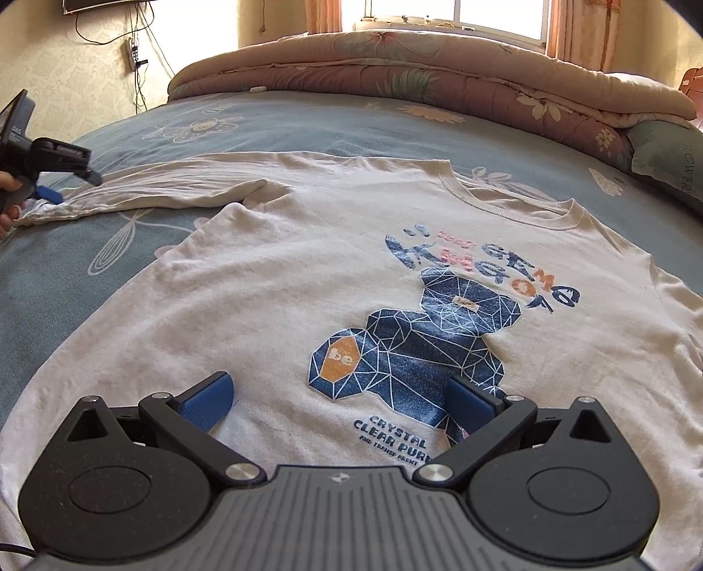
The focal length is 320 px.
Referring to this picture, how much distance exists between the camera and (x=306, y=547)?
3.8 cm

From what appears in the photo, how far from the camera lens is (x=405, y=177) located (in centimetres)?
32.8

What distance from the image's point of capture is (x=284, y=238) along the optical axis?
239 millimetres

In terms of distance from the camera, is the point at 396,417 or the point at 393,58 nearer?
the point at 396,417

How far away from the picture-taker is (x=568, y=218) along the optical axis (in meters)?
0.27

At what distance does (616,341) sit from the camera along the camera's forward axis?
15.8 cm

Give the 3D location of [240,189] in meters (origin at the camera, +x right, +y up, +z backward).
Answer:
(-0.092, 0.104, -0.281)

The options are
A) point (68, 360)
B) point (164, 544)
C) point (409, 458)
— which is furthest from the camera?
point (68, 360)

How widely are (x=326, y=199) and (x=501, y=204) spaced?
0.17 m

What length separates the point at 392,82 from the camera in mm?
722

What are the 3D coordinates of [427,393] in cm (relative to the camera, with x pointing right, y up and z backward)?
(4.1, -4.3, -14.4)

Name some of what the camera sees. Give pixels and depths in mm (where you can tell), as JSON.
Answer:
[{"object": "green pillow", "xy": [668, 163]}, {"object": "rolled pink quilt", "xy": [418, 75], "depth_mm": 685}, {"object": "white long-sleeved shirt", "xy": [308, 281], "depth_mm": 201}]

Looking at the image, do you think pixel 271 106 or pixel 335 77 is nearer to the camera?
pixel 271 106

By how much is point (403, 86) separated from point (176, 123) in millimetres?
572

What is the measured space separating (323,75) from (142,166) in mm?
670

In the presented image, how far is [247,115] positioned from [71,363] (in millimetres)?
614

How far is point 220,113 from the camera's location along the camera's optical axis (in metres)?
0.63

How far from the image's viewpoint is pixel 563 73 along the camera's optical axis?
0.51 metres
